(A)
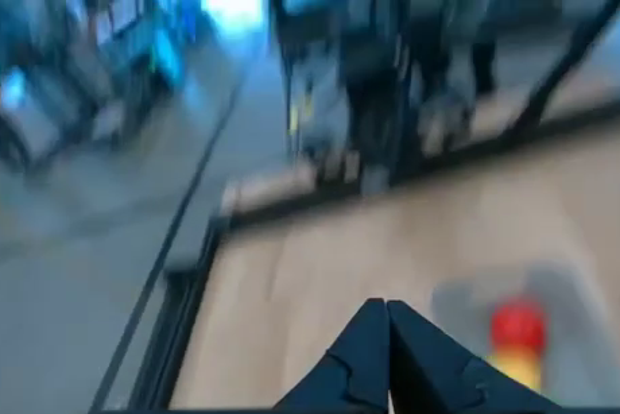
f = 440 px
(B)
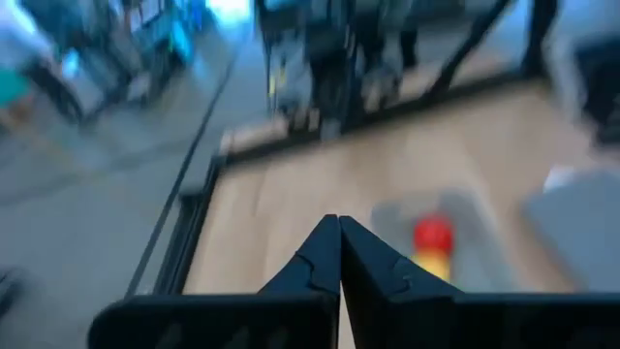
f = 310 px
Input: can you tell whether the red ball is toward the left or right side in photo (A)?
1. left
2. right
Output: 2
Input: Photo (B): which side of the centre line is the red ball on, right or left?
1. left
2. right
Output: 2
